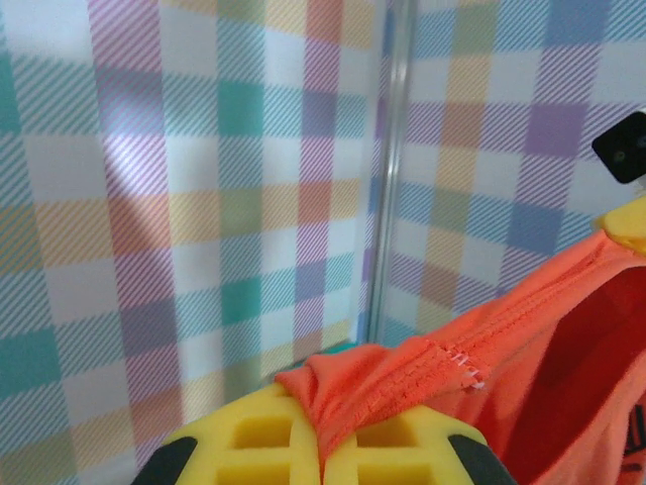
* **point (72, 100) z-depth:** 50.3 centimeters
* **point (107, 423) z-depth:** 64.2 centimeters
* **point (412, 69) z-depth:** 87.7 centimeters
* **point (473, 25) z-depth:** 76.2 centimeters
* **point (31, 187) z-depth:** 49.6 centimeters
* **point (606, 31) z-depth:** 61.4 centimeters
